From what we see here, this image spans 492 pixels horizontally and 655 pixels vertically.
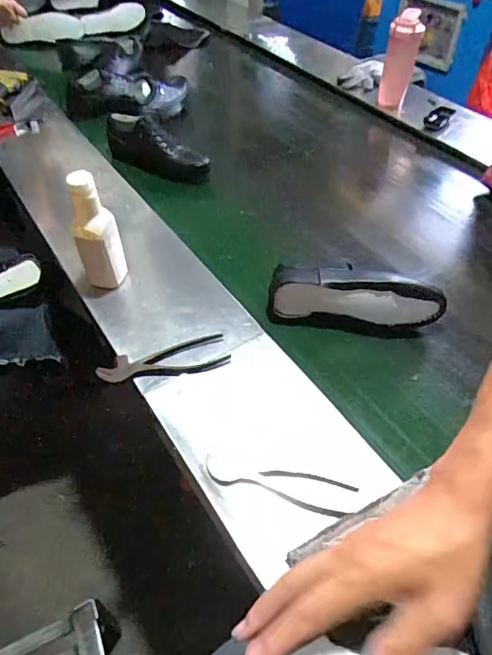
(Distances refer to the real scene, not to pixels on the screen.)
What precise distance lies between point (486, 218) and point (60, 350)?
100.3 centimetres

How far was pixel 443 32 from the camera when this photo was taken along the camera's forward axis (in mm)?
2280

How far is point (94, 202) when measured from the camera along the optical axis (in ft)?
2.492

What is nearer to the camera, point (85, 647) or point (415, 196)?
point (85, 647)

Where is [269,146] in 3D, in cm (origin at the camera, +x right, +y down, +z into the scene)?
(6.5, -50.7, 135.3)

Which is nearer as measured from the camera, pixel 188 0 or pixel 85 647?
pixel 85 647

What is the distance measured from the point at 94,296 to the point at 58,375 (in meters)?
0.353

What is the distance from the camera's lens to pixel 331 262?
94.4 cm

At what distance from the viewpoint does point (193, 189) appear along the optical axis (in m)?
1.207

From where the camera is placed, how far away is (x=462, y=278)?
94.6cm

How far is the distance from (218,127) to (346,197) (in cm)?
47.2

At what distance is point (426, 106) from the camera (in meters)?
1.392

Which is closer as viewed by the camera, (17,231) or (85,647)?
(85,647)

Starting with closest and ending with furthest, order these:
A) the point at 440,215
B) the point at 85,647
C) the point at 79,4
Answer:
the point at 85,647
the point at 440,215
the point at 79,4

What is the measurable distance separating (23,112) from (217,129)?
53.1cm

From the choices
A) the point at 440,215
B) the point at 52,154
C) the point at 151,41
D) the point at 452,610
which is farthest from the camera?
the point at 151,41

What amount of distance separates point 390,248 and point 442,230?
0.222m

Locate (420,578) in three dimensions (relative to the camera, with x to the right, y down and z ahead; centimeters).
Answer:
(10.8, 15.6, 30.0)

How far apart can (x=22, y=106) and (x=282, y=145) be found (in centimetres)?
73.1

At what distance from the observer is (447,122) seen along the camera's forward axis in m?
1.330

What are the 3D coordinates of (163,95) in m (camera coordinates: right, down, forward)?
(-0.229, -0.648, 1.348)

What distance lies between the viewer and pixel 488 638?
331 mm

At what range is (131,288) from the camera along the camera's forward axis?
0.879 metres
